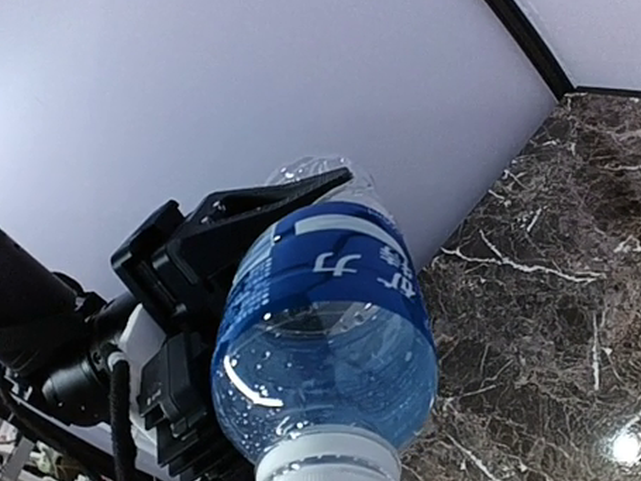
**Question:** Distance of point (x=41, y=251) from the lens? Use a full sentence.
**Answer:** The depth of point (x=41, y=251) is 61 centimetres.

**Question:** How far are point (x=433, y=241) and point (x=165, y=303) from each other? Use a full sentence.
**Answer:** Taking depth into account, point (x=433, y=241) and point (x=165, y=303) are 63 centimetres apart.

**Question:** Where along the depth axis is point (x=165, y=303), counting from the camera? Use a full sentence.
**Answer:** Looking through the camera, point (x=165, y=303) is about 20 centimetres away.

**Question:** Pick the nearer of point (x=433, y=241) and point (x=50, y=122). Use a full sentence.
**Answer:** In this photo, of point (x=433, y=241) and point (x=50, y=122), the one closer to the camera is point (x=50, y=122).

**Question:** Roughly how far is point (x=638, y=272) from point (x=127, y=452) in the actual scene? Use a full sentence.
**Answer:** Between point (x=638, y=272) and point (x=127, y=452), the distance is 49 centimetres.

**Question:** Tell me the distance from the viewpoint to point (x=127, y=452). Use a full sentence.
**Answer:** The depth of point (x=127, y=452) is 13 centimetres.

